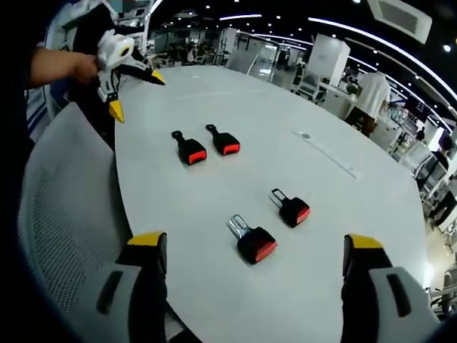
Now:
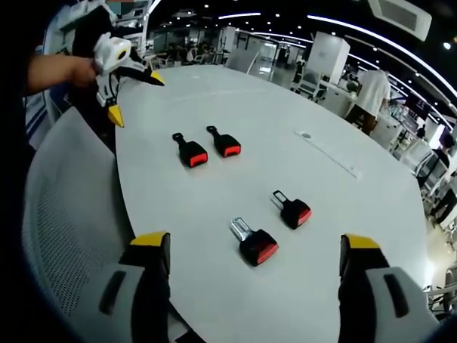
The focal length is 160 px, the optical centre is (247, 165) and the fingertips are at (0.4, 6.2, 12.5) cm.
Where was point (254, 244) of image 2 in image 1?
[252, 241]
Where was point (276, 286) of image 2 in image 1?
[276, 285]
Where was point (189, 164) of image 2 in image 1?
[187, 161]
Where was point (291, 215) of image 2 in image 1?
[290, 213]
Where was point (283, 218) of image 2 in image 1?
[282, 216]
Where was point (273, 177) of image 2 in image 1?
[272, 174]
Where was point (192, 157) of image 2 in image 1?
[191, 154]
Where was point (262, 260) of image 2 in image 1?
[260, 258]
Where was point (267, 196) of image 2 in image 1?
[266, 194]
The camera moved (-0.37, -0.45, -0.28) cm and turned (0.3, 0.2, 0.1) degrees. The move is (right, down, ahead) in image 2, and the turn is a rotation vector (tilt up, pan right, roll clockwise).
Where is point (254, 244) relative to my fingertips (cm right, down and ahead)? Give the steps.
Match in image 1: (252, 241)
Lens distortion: small
Without the rotation = (252, 241) rotated by (-0.3, -0.2, -0.1) degrees = (252, 242)
Parallax in x = 252 - 254 = -2 px, too small to triangulate
Depth ~ 22.2 cm
Right of the camera ~ 1.1 cm
Down from the camera ~ 11.9 cm
Offset = (right, down, depth) - fingertips = (1.1, 11.9, 22.2) - (0.4, 6.2, 12.5) = (0.7, 5.7, 9.7) cm
Between the fingers? no
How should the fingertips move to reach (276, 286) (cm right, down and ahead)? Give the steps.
Match in image 1: (276, 285)
Lens distortion: too large to triangulate
Depth ~ 19.1 cm
Right of the camera ~ 4.5 cm
Down from the camera ~ 18.6 cm
Offset = (right, down, depth) - fingertips = (4.5, 18.6, 19.1) - (0.4, 6.2, 12.5) = (4.1, 12.4, 6.6) cm
Between the fingers? no
